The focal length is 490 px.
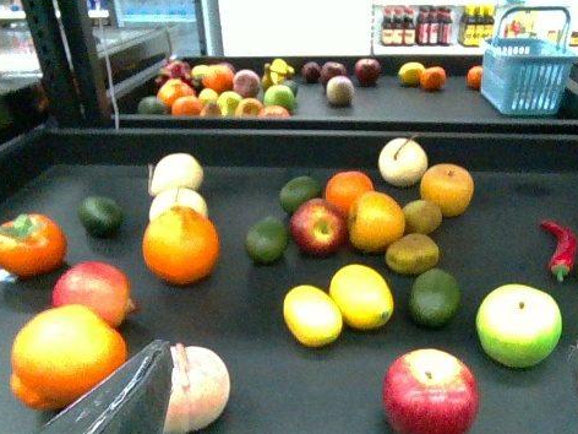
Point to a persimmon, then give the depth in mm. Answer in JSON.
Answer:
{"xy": [27, 244], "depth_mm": 681}

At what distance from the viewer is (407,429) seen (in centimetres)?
39.4

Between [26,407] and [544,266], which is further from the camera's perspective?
[544,266]

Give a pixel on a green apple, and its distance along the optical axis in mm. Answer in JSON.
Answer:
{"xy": [519, 324], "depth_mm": 477}

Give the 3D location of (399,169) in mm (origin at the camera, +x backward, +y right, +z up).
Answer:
(-920, 211, 89)

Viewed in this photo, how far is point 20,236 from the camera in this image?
2.239ft

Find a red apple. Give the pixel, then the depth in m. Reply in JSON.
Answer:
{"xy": [429, 399], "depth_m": 0.388}

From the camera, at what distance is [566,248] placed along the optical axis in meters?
0.668

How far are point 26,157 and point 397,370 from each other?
894 mm

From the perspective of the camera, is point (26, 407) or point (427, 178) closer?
point (26, 407)

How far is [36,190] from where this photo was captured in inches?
37.71

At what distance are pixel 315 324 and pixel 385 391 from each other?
0.130 m

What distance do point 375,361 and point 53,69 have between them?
41.87 inches

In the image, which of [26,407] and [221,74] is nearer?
[26,407]

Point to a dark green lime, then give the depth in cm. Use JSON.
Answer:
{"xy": [434, 298], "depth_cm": 55.5}

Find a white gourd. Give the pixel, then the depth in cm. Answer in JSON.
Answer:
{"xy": [196, 389], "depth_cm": 42.1}

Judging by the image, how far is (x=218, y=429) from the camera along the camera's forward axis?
0.447m

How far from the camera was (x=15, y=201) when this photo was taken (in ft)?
3.034

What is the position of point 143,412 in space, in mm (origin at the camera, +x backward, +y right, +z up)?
(-86, -26, -35)

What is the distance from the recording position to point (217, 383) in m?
0.437

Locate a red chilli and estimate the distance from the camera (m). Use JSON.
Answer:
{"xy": [560, 248], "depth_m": 0.676}

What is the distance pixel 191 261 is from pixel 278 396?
0.238 meters

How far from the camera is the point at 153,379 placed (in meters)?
0.089
